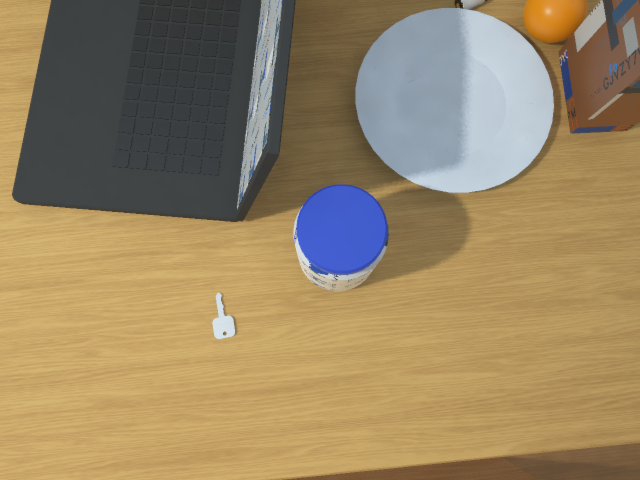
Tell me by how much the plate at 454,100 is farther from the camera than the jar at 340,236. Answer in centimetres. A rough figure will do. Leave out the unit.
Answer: 15
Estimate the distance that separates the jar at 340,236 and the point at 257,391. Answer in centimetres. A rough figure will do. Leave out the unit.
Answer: 20
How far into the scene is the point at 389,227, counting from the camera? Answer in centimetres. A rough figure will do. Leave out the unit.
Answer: 55
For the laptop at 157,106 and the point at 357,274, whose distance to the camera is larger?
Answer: laptop at 157,106
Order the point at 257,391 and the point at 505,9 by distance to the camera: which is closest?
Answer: point at 257,391
